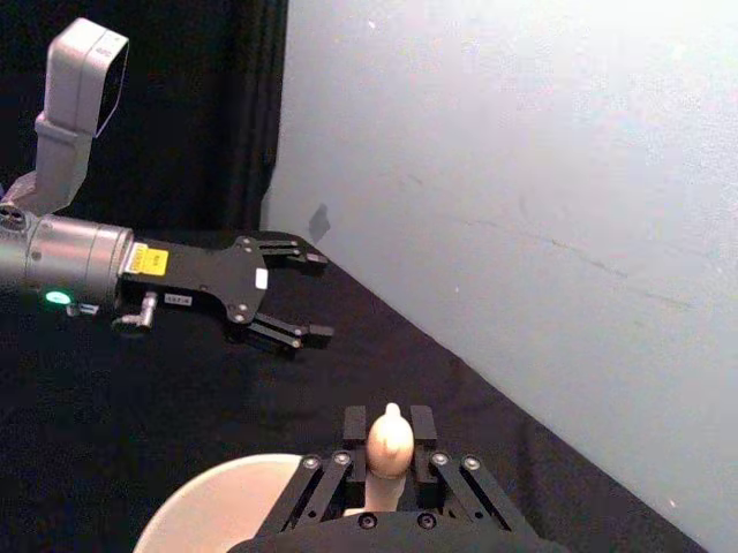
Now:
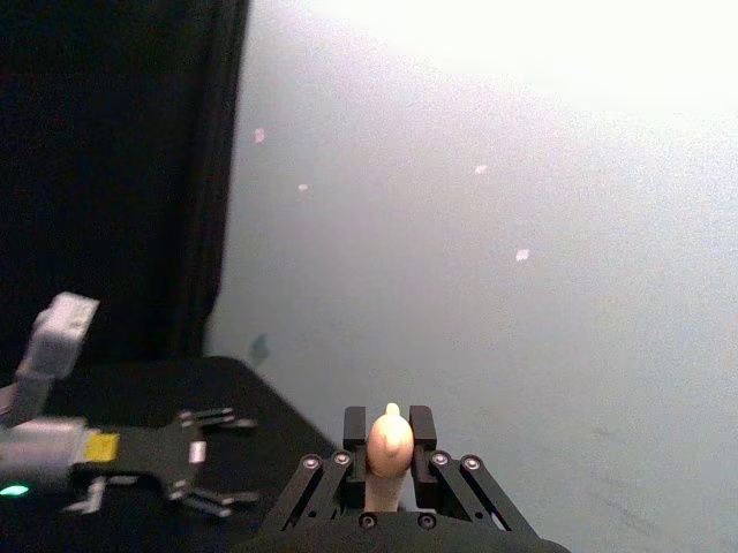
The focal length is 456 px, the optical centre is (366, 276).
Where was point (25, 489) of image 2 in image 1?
[67, 298]
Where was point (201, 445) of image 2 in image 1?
[265, 273]
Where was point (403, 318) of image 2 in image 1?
[495, 165]
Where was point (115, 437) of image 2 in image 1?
[167, 253]
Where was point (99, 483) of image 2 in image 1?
[151, 298]
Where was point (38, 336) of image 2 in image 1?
[52, 55]
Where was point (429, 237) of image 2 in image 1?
[539, 57]
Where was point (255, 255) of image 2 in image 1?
[315, 117]
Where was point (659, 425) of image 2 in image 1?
out of view
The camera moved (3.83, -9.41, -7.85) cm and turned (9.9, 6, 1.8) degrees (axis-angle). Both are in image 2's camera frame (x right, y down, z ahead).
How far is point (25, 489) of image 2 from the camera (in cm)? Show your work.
Same point in image 1: (67, 298)
Lens distortion: small
With the camera's turn undone = (67, 298) rotated by (-9.9, -6, -1.8) degrees = (-14, 395)
Parallax in y = 395 − 489 = -94 px
Pixels from centre = 395 − 276 = 119 px
Depth = (focal length × move down − pixels from centre × move ahead) ÷ parallax = (456 × (-9.41) − 119 × (-7.85)) ÷ (-94) = (-4290.96 − (-934.15)) ÷ (-94) = -3356.81 ÷ (-94) = 35.7 cm
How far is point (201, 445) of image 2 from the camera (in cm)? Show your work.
Same point in image 1: (265, 273)
Lens distortion: small
With the camera's turn undone = (265, 273) rotated by (-9.9, -6, -1.8) degrees = (213, 358)
Parallax in y = 358 − 445 = -87 px
Pixels from centre = 358 − 276 = 82 px
Depth = (focal length × move down − pixels from centre × move ahead) ÷ parallax = (456 × (-9.41) − 82 × (-7.85)) ÷ (-87) = (-4290.96 − (-643.7)) ÷ (-87) = -3647.26 ÷ (-87) = 41.9 cm
